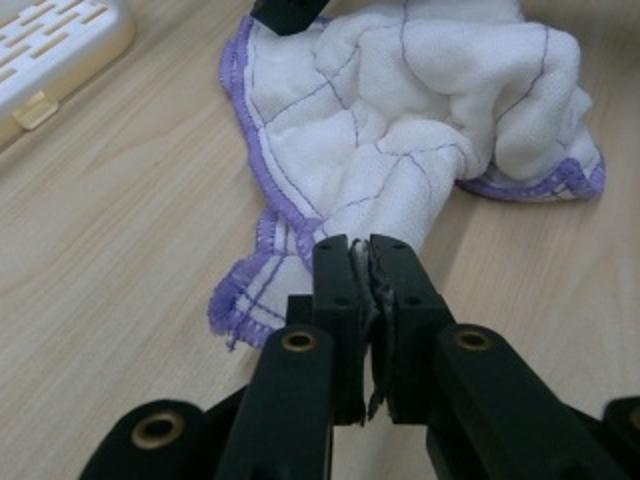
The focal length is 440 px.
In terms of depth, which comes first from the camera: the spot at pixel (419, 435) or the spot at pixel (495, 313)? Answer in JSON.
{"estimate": "spot at pixel (419, 435)"}

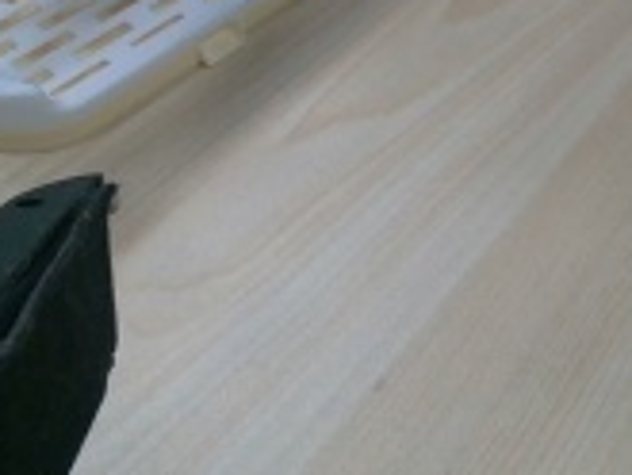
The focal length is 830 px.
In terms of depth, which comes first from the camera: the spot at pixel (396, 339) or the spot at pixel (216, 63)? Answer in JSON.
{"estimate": "spot at pixel (396, 339)"}

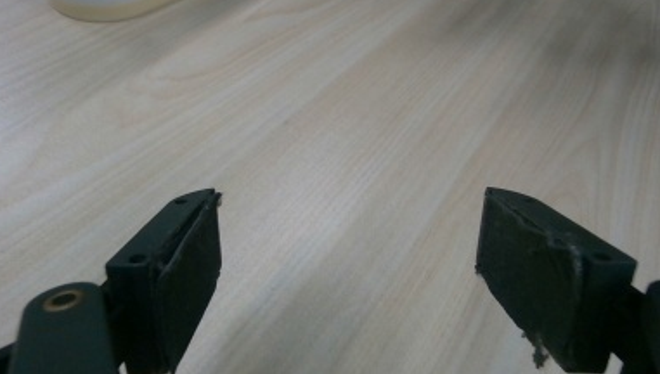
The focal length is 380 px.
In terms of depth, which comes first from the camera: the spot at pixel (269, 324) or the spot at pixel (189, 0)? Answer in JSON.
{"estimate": "spot at pixel (269, 324)"}

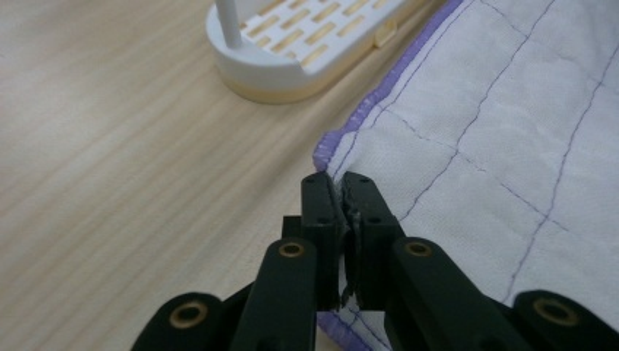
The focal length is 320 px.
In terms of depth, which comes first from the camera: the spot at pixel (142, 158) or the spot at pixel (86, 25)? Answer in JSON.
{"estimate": "spot at pixel (142, 158)"}

